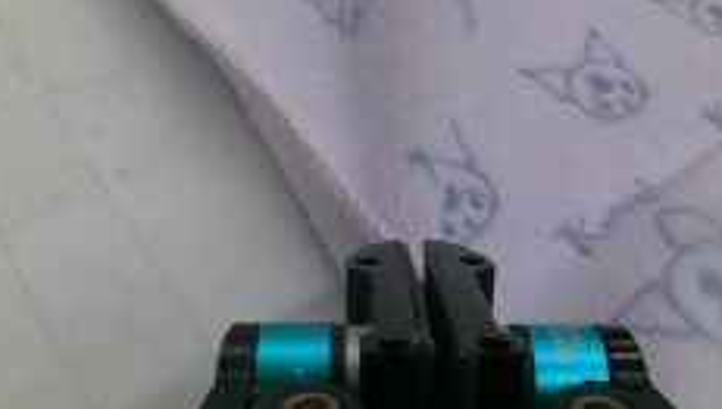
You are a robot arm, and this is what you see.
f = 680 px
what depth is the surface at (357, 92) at About 14.3cm.
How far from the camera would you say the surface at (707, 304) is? About 11.4cm.
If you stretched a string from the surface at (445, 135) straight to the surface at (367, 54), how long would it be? About 2.8cm.
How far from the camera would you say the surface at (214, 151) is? About 13.4cm.
